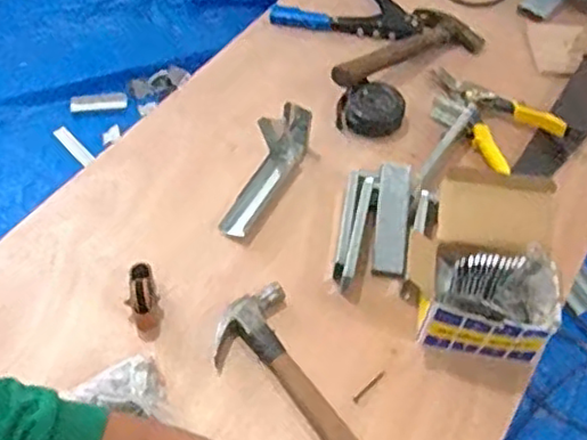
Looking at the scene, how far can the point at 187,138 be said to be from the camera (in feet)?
3.00

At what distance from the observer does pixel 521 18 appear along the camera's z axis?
1110 millimetres

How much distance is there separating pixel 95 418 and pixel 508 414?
449 mm

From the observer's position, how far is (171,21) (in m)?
2.09

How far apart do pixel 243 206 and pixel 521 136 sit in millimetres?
406

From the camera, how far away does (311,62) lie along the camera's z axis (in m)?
0.99

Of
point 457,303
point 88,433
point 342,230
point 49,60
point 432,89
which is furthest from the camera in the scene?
point 49,60

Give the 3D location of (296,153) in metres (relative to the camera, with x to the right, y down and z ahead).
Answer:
(0.005, -0.089, 0.911)

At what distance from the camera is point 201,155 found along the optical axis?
90.0cm

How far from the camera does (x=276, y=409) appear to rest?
741 mm

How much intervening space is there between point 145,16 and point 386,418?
168.4cm

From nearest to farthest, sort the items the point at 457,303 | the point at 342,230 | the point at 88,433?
the point at 88,433, the point at 457,303, the point at 342,230

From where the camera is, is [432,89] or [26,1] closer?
[432,89]

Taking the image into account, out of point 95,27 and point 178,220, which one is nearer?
point 178,220

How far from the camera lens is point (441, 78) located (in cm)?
101.8

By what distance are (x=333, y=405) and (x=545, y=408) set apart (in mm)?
917

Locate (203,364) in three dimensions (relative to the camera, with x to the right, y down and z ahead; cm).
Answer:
(-9.6, 15.3, 74.1)

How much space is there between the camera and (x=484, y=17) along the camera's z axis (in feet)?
3.62

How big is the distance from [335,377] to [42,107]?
1436mm

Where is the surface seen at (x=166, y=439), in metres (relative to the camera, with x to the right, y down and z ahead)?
(-0.084, 0.146, 0.466)

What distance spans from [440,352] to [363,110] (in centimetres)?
35.5

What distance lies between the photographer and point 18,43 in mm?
2016

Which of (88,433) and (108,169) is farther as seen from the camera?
(108,169)
